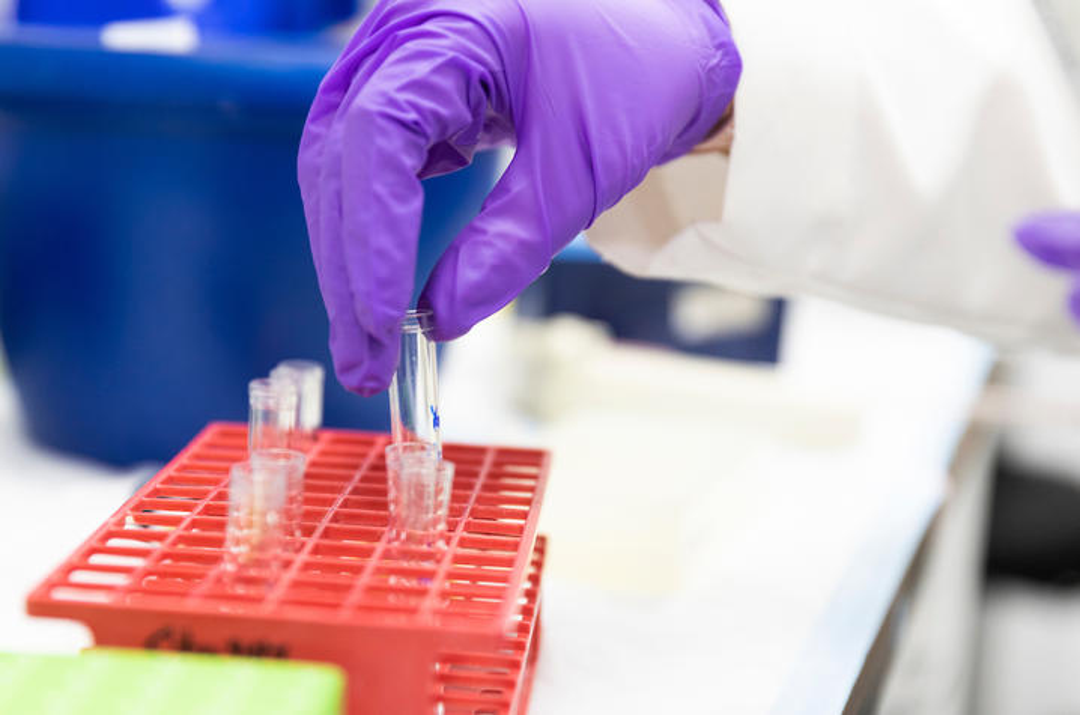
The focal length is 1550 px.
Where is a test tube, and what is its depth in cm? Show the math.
Pixel: (415, 384)
Opposite edges: (415, 310), (415, 441)
Apparent size = 441 - 310 = 131 px
Real size ≈ 3.6 cm
Distance from the camera = focal length × real size / apparent size = 1550 × 3.6 / 131 = 42.6 cm
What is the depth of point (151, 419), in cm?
56.0
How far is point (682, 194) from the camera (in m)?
0.521
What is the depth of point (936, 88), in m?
0.486
